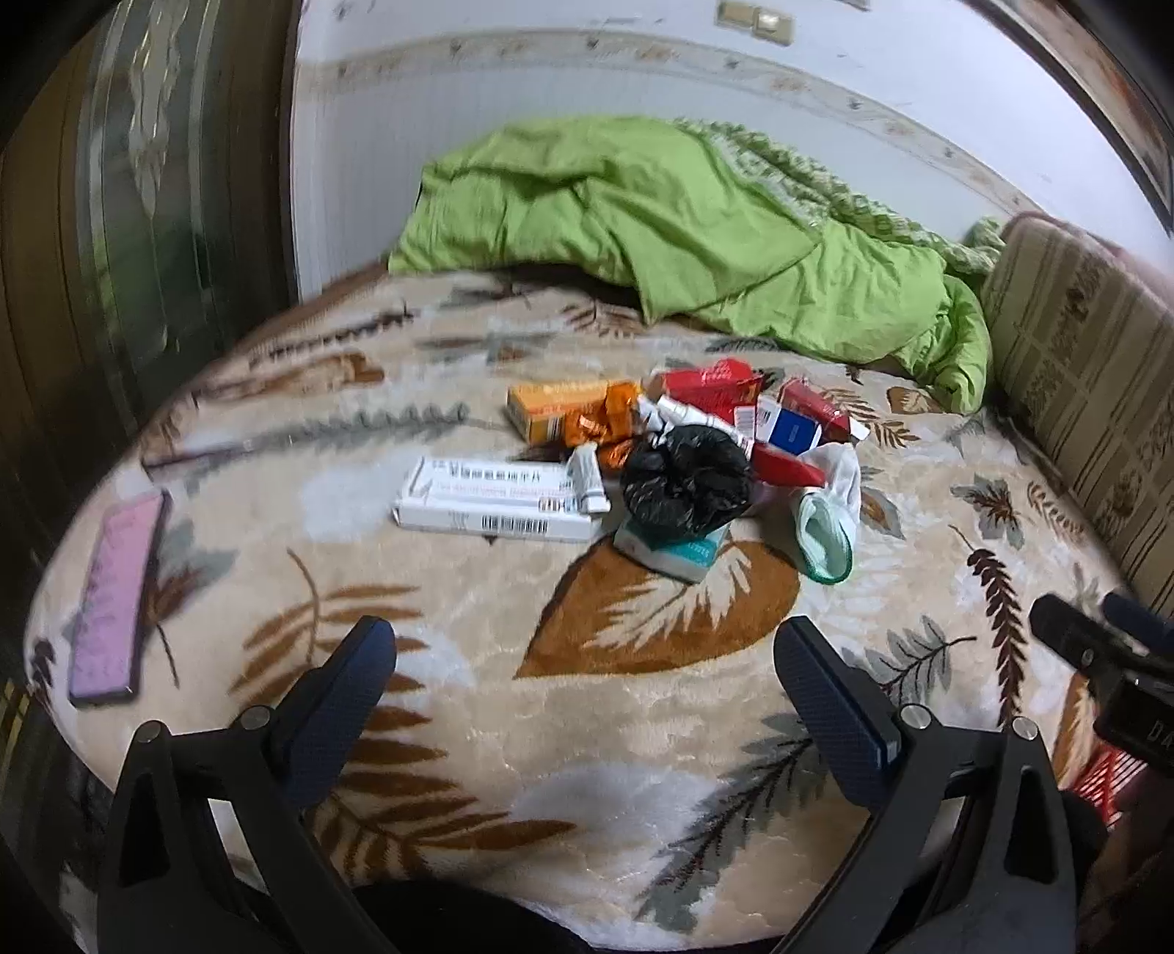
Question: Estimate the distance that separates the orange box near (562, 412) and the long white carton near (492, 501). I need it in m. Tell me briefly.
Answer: Just about 0.103 m.

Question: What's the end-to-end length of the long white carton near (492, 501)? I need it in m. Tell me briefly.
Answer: That's around 0.123 m.

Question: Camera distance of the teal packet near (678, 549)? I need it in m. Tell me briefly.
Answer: It's roughly 0.236 m from the lens.

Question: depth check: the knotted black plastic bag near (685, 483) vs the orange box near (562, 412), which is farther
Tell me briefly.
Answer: Probably the orange box.

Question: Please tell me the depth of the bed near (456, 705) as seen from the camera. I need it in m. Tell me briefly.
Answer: About 0.171 m.

